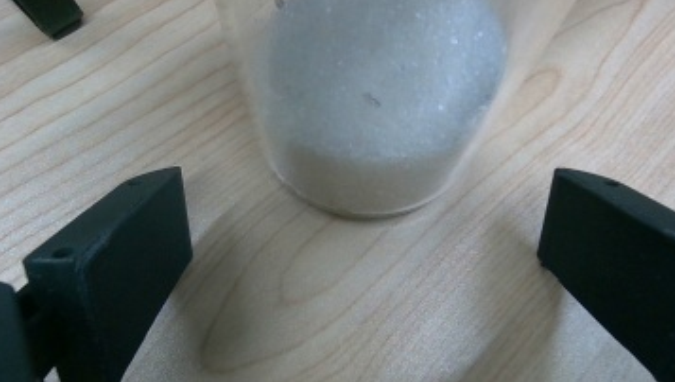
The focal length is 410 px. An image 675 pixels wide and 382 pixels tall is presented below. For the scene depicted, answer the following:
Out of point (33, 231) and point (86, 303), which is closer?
point (86, 303)

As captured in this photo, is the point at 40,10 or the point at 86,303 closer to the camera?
the point at 86,303

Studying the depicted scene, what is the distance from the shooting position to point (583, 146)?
5.10 inches

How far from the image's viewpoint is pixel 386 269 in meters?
0.111

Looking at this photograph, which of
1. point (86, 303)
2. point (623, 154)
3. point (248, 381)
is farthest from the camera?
point (623, 154)

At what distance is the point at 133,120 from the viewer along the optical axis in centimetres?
12.9

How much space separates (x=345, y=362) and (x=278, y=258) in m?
0.032

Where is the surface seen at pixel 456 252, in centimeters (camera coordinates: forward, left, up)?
(11.4, -3.3, -1.7)

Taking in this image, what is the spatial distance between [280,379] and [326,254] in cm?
3.3

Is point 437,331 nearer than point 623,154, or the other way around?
point 437,331

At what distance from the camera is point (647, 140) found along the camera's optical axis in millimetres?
130

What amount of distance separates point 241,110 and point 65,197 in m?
0.057

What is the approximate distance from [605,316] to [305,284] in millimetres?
67

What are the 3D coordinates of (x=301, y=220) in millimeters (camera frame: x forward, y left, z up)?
(117, 10, -8)

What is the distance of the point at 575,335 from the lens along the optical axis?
0.344 ft

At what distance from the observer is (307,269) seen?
0.364 ft

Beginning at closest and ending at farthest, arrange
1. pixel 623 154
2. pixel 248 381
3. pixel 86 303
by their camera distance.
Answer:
pixel 86 303
pixel 248 381
pixel 623 154

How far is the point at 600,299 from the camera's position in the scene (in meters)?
0.079

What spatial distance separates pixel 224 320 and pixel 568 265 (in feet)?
0.269

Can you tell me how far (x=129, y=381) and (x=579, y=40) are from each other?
178 mm

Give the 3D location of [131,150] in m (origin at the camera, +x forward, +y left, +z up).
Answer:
(0.125, 0.063, 0.013)

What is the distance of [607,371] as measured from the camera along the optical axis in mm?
101

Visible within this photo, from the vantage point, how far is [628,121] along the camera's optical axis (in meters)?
0.133
